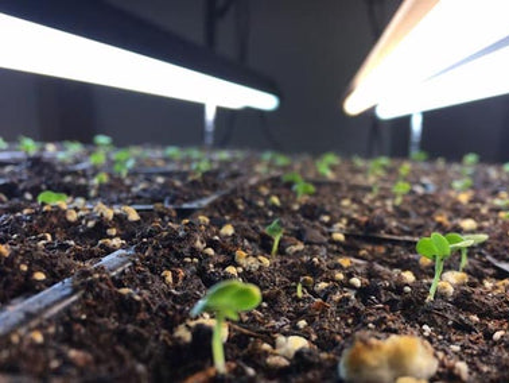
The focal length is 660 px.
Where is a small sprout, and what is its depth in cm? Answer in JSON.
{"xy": [226, 309], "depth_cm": 17.6}
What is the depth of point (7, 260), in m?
0.193
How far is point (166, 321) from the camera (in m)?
0.189
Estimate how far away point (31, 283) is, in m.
0.189
